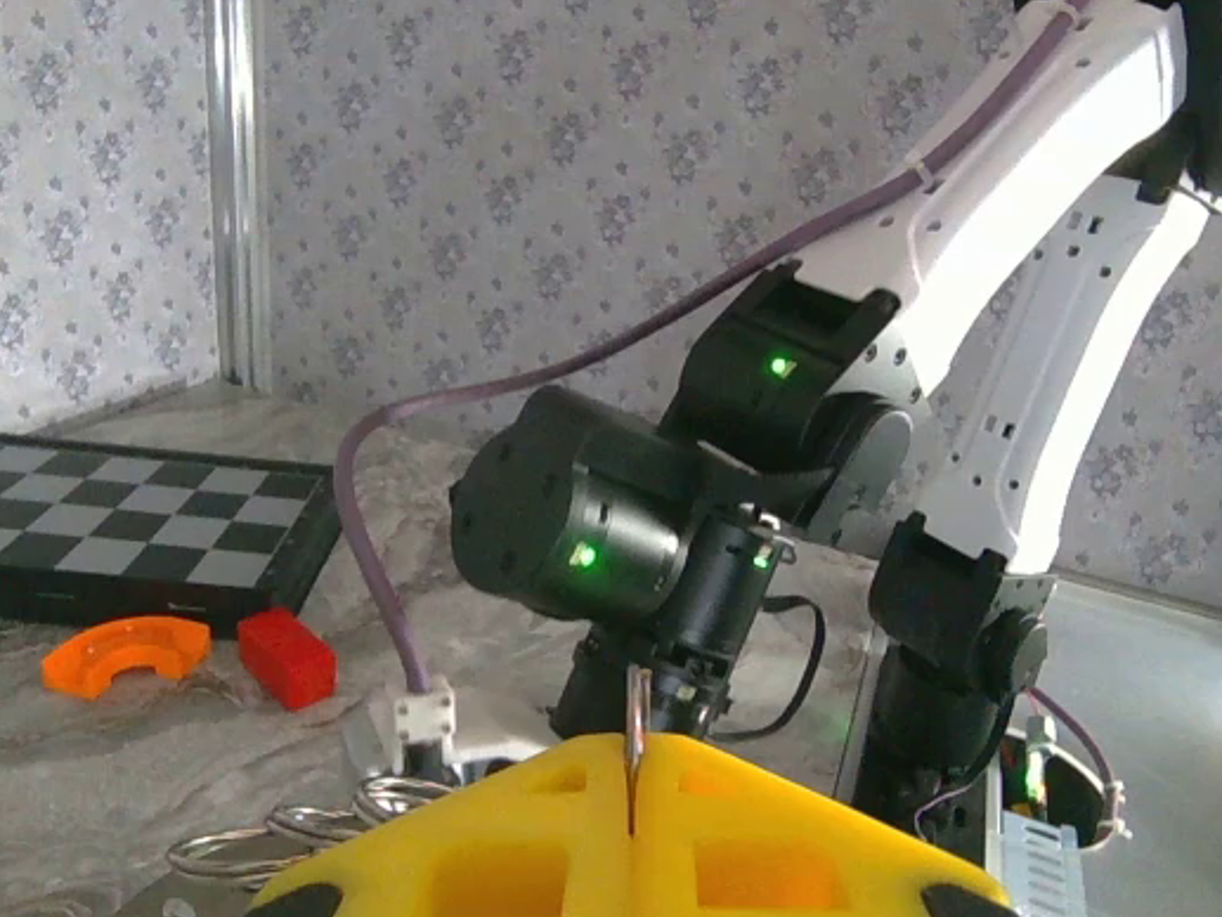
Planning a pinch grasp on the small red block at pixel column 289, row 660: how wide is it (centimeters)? 4.0cm
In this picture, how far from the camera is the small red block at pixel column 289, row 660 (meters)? 0.524m
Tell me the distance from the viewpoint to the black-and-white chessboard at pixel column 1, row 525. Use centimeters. 59.3cm
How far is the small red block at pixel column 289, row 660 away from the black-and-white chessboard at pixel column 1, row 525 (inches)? 9.2in
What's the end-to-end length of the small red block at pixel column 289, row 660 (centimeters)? 6.7cm
